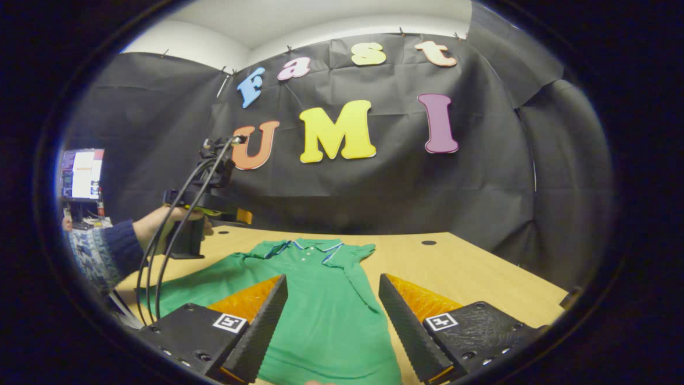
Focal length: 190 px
<question>Estimate the distance from the camera to the surface at [387, 237].</question>
<answer>71.6 cm</answer>
<question>What's the spatial distance between the surface at [262, 174] and the shirt seen at [320, 296]?</question>
<answer>75.9 cm</answer>
<question>Of the two, the shirt seen at [320, 296] and the surface at [262, 174], which is closest to the camera?</question>
<answer>the shirt seen at [320, 296]</answer>
